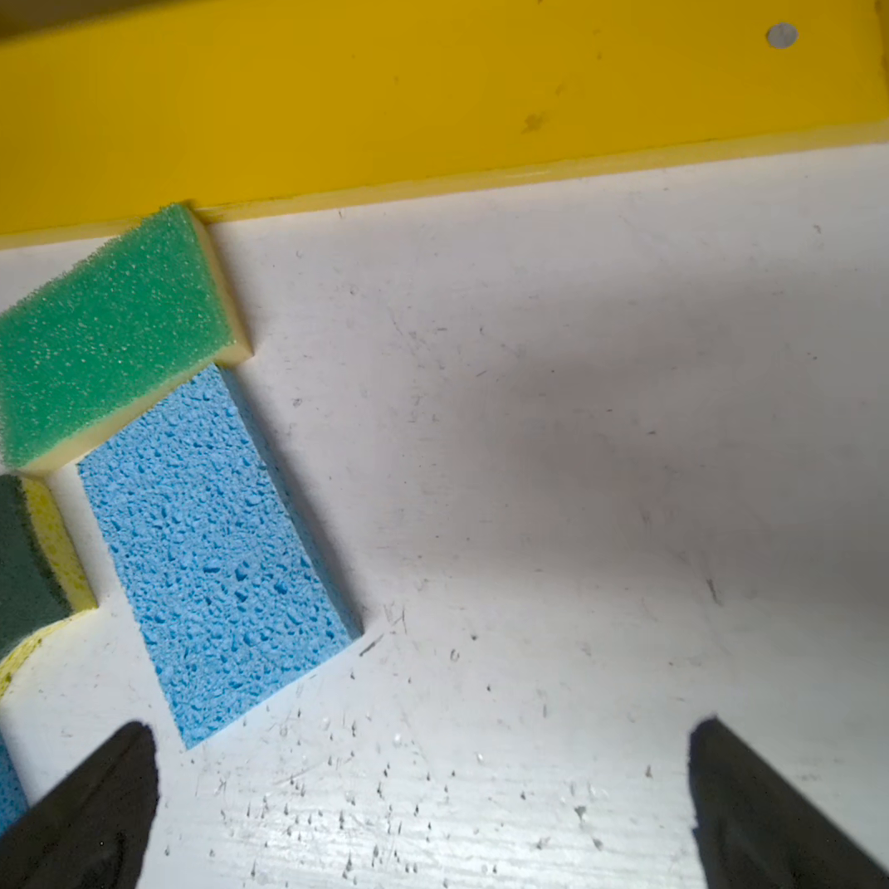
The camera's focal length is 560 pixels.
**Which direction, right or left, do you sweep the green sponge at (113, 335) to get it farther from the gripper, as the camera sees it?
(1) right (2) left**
2

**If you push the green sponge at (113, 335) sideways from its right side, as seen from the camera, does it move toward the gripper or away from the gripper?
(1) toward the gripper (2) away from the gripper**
2

